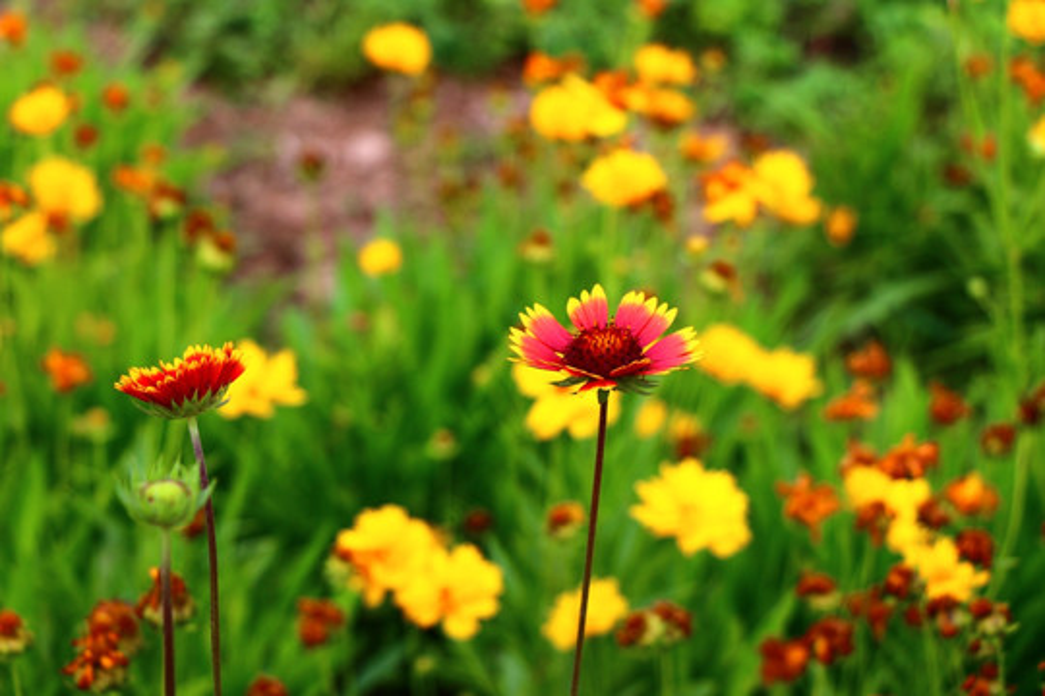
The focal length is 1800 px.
Length of the orange flower near (184,381) (longest side)? Report lengths in millimeters. Answer in a sentence.
Answer:
The estimated length of the orange flower near (184,381) is 42 mm.
The orange flower near (184,381) or the yellow flower cluster near (418,571): which one is nearer the camera? Answer in a sentence.
Answer:
In this photo, of the orange flower near (184,381) and the yellow flower cluster near (418,571), the one closer to the camera is the orange flower.
Actual length of the yellow flower cluster near (418,571), please. Report lengths in millimeters. Answer in a sentence.
Answer:
Measured along its longest side, the yellow flower cluster near (418,571) is about 83 mm.
